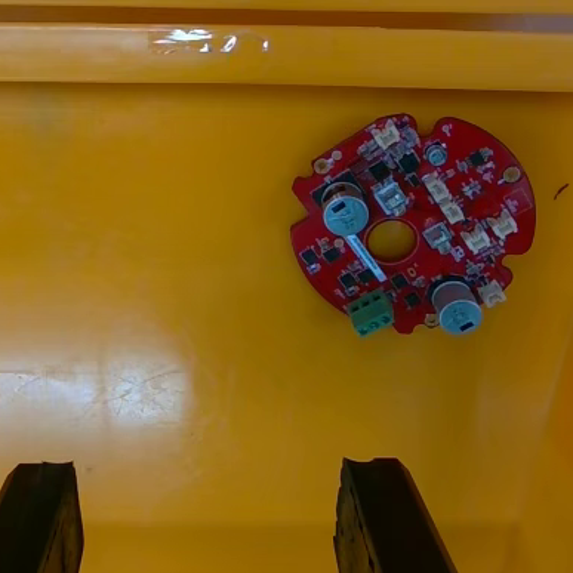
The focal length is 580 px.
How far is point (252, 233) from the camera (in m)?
0.236
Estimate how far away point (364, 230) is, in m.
0.227
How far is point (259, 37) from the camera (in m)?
0.147
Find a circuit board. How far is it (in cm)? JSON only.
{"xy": [462, 200], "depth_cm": 21.6}
